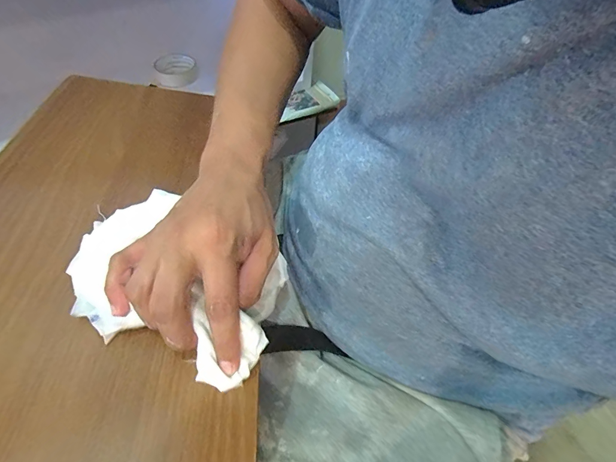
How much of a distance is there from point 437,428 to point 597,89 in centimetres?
23.2

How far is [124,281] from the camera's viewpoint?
24.3cm

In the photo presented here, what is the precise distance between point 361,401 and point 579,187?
19.8 centimetres

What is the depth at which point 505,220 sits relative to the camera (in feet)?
0.60

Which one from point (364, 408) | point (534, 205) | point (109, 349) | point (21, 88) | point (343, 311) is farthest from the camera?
point (21, 88)

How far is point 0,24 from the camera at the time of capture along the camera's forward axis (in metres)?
0.56

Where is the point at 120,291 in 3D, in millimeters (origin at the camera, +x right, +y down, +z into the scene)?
(-134, 43, 240)

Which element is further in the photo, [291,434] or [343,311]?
[343,311]

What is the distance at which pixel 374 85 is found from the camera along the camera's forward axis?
0.819ft

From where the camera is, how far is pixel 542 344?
0.19 metres

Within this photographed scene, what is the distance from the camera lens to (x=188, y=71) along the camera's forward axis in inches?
27.45

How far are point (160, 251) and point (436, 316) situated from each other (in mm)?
194

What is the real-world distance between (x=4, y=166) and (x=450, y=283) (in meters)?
0.41

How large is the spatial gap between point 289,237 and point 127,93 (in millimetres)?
307

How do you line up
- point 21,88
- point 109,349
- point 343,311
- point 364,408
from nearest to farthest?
point 109,349 → point 364,408 → point 343,311 → point 21,88

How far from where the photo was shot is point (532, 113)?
16.3cm

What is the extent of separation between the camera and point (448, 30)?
191mm

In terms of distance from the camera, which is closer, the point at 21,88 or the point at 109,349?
the point at 109,349

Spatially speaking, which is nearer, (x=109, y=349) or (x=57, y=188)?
(x=109, y=349)

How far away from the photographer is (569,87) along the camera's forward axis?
0.15 meters

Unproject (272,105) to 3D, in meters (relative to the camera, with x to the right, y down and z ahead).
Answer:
(-0.035, -0.121, 0.335)

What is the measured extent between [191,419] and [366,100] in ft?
0.82

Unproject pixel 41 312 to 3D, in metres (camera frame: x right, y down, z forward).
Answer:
(-0.191, 0.058, 0.238)
